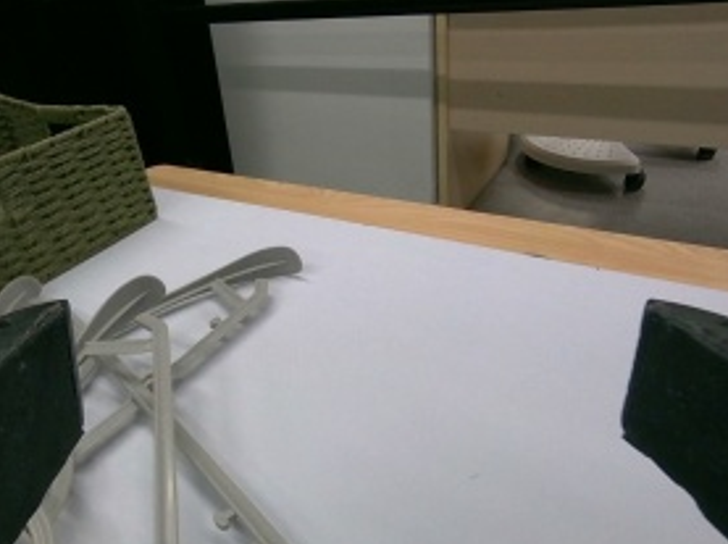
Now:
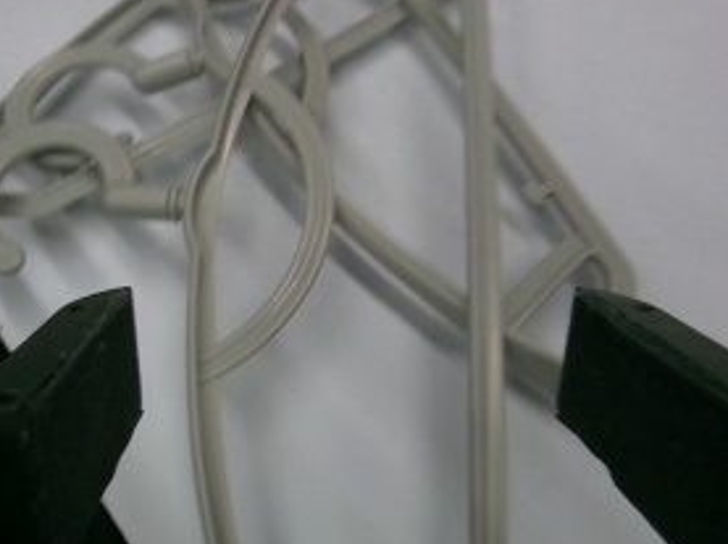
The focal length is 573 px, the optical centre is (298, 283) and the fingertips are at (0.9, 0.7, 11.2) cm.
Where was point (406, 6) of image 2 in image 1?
[141, 399]
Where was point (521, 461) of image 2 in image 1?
out of view
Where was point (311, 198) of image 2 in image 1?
out of view
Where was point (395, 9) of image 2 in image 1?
[132, 403]
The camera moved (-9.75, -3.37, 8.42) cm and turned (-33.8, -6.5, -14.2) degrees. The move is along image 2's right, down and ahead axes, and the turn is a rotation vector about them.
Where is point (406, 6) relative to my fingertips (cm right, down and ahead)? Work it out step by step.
In image 1: (141, 399)
Lens distortion: small
With the camera's turn undone = (141, 399) rotated by (33.8, 6.5, 14.2) degrees = (221, 14)
Shift in x = 221 − 406 = -185 px
Pixels from centre = 221 − 298 = -77 px
Depth = (focal length × move right − pixels from centre × move ahead) / shift = (573 × (-9.75) − (-77) × 8.42) / (-185) = (-5586.75 − (-648.34)) / (-185) = -4938.41 / (-185) = 26.7 cm
Right of the camera = (x − centre x) × depth / focal length = (406 − 298) × 26.7 / 573 = 5.0 cm
Down from the camera = (y − centre y) × depth / focal length = (6 − 283) × 26.7 / 573 = -12.9 cm
Offset = (right, down, depth) − fingertips = (5.0, -12.9, 26.7) − (0.9, 0.7, 11.2) = (4.1, -13.6, 15.5) cm
Between the fingers? no
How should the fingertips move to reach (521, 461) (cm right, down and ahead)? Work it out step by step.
In image 1: out of view, so can't triangulate
Depth ≈ 18.5 cm
Right of the camera = (x − centre x) × depth / focal length = (521 − 298) × 18.5 / 573 = 7.2 cm
Down from the camera = (y − centre y) × depth / focal length = (461 − 283) × 18.5 / 573 = 5.7 cm
Offset = (right, down, depth) − fingertips = (7.2, 5.7, 18.5) − (0.9, 0.7, 11.2) = (6.3, 5.0, 7.3) cm
Between the fingers? no
